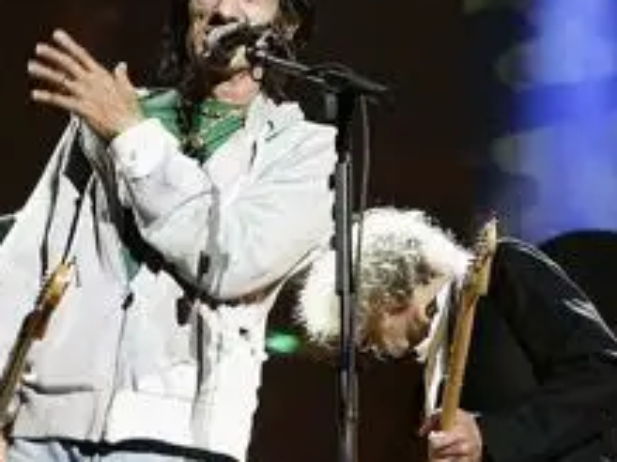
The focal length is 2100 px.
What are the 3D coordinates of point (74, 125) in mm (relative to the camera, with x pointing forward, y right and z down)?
(3696, -413, -186)

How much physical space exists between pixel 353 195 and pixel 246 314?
1.07 feet

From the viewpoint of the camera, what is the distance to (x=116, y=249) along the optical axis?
139 inches

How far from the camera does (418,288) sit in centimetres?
466

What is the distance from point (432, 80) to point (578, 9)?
2.03 ft

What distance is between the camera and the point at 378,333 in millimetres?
4690

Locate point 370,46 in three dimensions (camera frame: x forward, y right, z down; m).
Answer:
(6.52, 0.19, -0.57)

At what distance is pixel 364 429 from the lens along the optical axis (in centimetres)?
631

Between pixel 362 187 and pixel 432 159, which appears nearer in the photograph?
pixel 362 187

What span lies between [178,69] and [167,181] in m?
0.47

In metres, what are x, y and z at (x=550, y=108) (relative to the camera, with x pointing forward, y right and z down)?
(6.77, 0.78, -0.40)

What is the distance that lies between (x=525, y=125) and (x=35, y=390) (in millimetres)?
3517

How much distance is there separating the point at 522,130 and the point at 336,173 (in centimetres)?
338

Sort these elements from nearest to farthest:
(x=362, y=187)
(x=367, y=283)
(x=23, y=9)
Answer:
1. (x=362, y=187)
2. (x=367, y=283)
3. (x=23, y=9)

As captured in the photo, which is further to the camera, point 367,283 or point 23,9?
point 23,9

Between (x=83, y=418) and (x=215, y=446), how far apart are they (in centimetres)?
23

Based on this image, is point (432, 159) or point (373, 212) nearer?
point (373, 212)

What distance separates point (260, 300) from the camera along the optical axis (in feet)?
11.8

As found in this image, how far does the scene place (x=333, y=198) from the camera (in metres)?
3.50

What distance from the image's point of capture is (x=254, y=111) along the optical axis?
369cm

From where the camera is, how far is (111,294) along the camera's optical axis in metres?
3.50

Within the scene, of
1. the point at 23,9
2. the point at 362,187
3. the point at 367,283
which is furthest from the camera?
the point at 23,9

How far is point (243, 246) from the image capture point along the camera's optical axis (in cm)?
346
